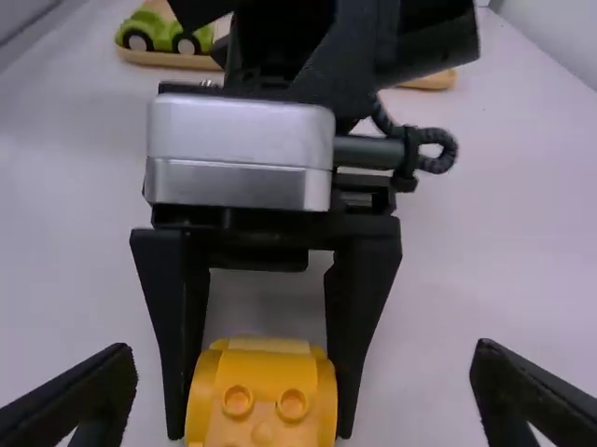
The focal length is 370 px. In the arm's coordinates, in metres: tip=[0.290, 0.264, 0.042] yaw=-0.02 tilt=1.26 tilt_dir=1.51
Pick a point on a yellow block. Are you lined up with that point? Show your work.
Yellow block: pixel (264, 391)
Where the gripper would land if lowered vertically: (289, 412)
Error right in the image ≈ -0.009 m
Error up in the image ≈ 0.006 m
Image right, in the arm's axes = (cos(yaw), sin(yaw)) = (cos(-0.02), sin(-0.02)) = (1.000, -0.020)
Image up, in the arm's axes = (-sin(yaw), cos(yaw)) = (0.020, 1.000)
Move = error right · image right + error up · image up = -0.009 · (1.000, -0.020) + 0.006 · (0.020, 1.000) = (-0.009, 0.006) m
New position = tip + move = (0.290, 0.264) + (-0.009, 0.006) = (0.281, 0.270) m
Length of the move = √((-0.009)² + 0.006²) = 0.011 m
Lined up (within 0.02 m)? 0.011 < 0.02, so yes
